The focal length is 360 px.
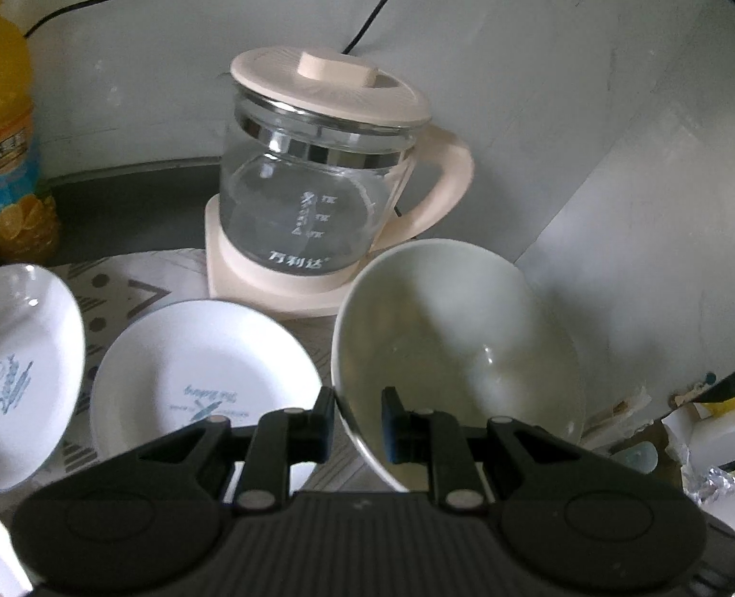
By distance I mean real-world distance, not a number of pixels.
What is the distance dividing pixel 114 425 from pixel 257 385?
123mm

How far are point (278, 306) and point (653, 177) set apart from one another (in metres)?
0.805

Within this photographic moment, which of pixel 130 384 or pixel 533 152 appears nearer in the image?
pixel 130 384

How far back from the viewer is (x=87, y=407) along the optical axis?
209 mm

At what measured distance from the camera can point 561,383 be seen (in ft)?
0.623

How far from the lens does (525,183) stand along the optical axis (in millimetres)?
652

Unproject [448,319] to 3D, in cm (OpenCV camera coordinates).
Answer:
(5.2, 1.3, 22.6)

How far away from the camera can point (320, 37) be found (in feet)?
0.961

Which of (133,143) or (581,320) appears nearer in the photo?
(133,143)

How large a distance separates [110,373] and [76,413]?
0.181 feet

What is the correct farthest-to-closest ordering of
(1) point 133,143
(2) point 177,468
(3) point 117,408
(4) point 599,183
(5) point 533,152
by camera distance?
(4) point 599,183 → (5) point 533,152 → (1) point 133,143 → (3) point 117,408 → (2) point 177,468

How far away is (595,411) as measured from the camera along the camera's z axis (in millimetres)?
765

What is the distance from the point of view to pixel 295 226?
0.813ft

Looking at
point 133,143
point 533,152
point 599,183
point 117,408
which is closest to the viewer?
point 117,408

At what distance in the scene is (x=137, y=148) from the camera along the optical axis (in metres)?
0.304

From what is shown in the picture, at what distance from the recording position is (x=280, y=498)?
59 millimetres

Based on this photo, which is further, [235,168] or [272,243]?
[272,243]

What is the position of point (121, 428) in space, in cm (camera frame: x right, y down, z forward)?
(-17.8, 9.3, 20.0)

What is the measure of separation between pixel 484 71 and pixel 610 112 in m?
0.375

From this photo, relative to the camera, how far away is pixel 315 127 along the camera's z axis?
0.197 metres

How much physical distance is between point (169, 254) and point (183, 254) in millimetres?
14

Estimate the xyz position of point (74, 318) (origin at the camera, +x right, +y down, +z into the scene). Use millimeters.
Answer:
(-234, 14, 213)

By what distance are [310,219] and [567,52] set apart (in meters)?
0.499
